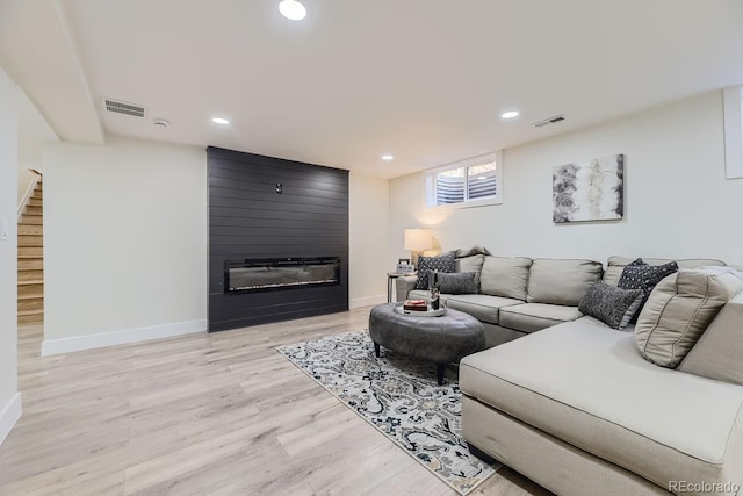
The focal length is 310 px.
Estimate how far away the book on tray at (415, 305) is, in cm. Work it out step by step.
Opposite edges: (403, 305), (428, 305)
Actual size ≈ 22.8 cm
Size in pixels = 428 - 403 = 25 px
Depth = focal length × actual size / size in pixels = 310 × 22.8 / 25 = 282.7 cm
